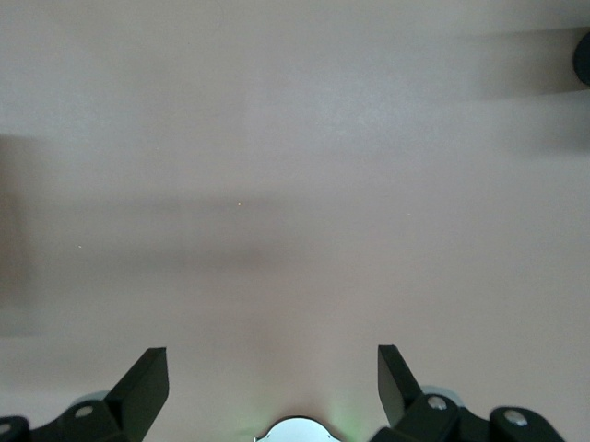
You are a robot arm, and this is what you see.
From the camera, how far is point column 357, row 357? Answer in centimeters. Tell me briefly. 70.2 cm.
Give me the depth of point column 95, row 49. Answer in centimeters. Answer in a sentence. I'd say 59.2 cm.
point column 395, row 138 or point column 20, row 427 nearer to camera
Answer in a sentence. The nearer one is point column 20, row 427.
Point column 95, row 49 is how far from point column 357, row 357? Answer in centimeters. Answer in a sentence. My estimate is 73.0 cm.
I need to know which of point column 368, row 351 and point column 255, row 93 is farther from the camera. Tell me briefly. Point column 368, row 351.
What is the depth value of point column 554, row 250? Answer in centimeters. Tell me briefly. About 64.4 cm from the camera.
